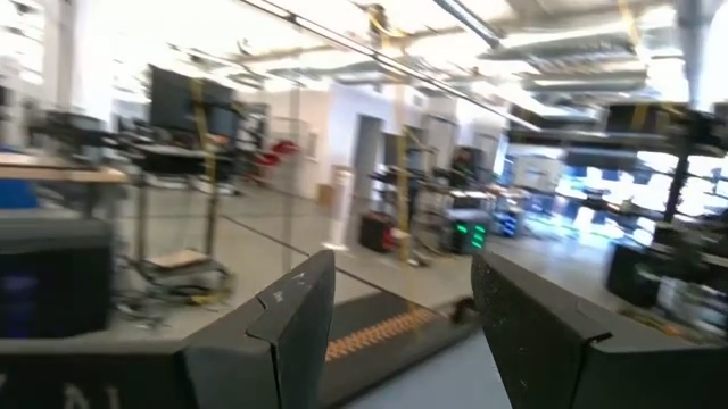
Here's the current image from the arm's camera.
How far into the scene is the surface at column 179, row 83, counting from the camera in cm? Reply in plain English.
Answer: The surface at column 179, row 83 sits about 232 cm away.
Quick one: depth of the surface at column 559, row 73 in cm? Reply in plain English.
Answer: I'd say 483 cm.
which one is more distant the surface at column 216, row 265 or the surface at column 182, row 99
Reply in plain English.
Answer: The surface at column 216, row 265 is deeper.
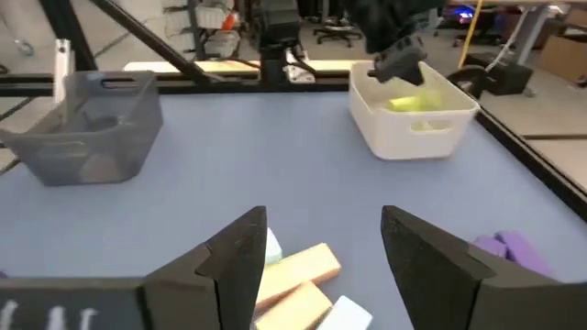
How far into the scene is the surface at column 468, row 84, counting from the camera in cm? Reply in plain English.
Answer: The surface at column 468, row 84 sits about 62 cm away.
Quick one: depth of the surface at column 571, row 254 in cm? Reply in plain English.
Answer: I'd say 31 cm.
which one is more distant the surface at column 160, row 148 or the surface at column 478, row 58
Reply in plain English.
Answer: The surface at column 478, row 58 is deeper.
